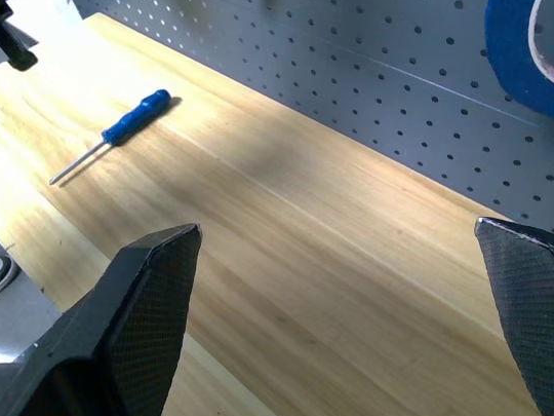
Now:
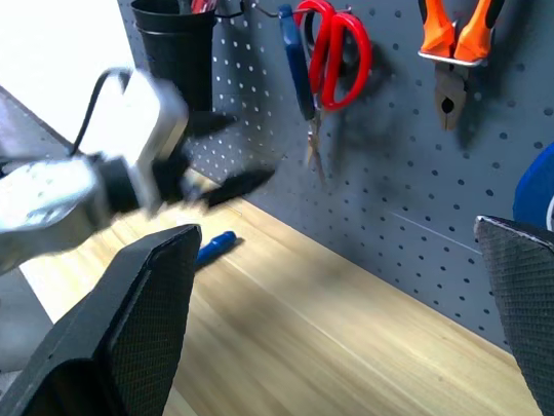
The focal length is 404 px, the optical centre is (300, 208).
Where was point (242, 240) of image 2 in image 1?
[179, 100]
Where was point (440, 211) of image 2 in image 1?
[400, 39]
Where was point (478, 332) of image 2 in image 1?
[440, 180]
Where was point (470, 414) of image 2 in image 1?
[428, 263]
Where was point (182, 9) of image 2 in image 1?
out of view
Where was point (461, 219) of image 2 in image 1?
[423, 47]
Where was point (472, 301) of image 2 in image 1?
[435, 147]
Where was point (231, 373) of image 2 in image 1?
hidden
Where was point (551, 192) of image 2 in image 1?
out of view
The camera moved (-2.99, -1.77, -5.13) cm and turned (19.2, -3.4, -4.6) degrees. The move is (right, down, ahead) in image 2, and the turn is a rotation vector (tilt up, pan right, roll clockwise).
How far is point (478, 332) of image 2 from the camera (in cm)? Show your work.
Same point in image 1: (440, 180)
Lens distortion: small
Corrected for the turn = (440, 180) rotated by (-19.2, 3.4, 4.6) degrees = (470, 332)
Disparity in x = 470 − 478 = -8 px, too small to triangulate
Estimated depth ≈ 40.6 cm
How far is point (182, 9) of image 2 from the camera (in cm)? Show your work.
Same point in image 1: out of view, so can't triangulate
Estimated depth ≈ 40.9 cm
